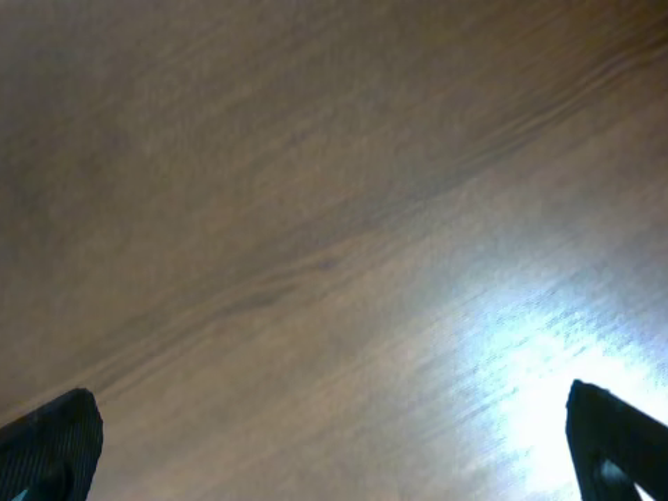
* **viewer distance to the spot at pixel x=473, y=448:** 34 cm
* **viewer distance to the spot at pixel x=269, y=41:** 31 cm
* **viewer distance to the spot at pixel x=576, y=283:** 34 cm
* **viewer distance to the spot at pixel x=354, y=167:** 32 cm
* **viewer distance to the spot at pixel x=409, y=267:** 33 cm
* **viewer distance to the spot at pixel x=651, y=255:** 34 cm
